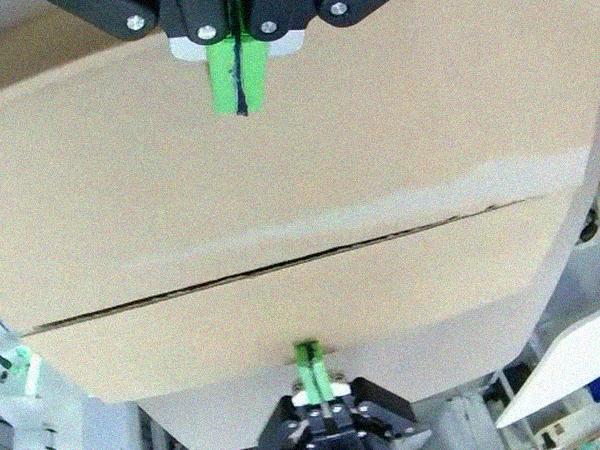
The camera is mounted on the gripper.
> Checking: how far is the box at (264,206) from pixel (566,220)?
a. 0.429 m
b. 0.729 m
a.
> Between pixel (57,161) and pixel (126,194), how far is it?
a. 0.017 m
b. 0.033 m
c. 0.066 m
b.
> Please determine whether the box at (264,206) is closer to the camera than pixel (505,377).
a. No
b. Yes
b.
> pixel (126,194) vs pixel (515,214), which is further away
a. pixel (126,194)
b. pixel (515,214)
b.
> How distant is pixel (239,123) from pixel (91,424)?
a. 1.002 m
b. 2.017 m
b.
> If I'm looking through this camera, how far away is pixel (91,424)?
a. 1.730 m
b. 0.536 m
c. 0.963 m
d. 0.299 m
a.
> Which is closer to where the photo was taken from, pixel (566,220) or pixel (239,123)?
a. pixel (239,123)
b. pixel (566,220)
a.
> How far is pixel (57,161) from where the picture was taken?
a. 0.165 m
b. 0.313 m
a.
